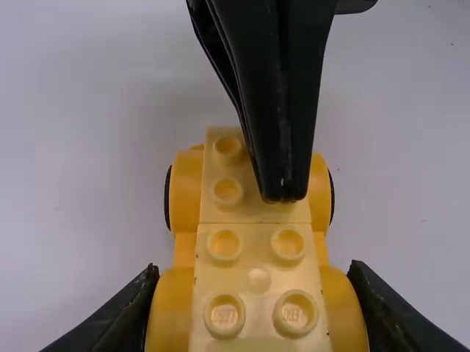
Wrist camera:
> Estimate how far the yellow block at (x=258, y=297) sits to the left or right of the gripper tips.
right by 0.4 centimetres
